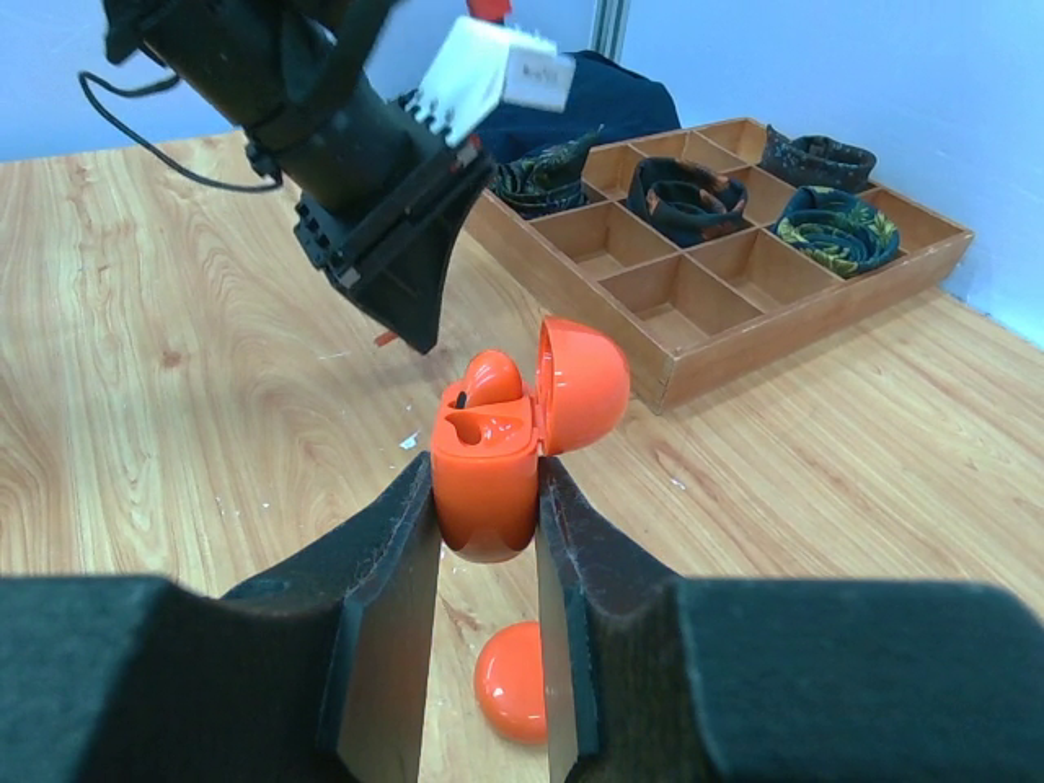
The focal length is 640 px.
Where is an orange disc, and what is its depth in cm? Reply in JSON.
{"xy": [509, 669], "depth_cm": 26.5}
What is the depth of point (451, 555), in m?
0.33
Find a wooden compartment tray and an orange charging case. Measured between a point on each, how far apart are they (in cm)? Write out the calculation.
Wooden compartment tray: pixel (697, 317), depth ≈ 47.3 cm
Orange charging case: pixel (491, 439), depth ≈ 11.9 cm
Gap in the image plane ≈ 15.2 cm
Depth gap = 47.3 − 11.9 = 35.4 cm
Distance = √(gap in the image plane² + depth gap²) = √(15.2² + 35.4²) = 38.5 cm
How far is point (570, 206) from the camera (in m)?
0.51
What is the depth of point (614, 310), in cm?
41.2
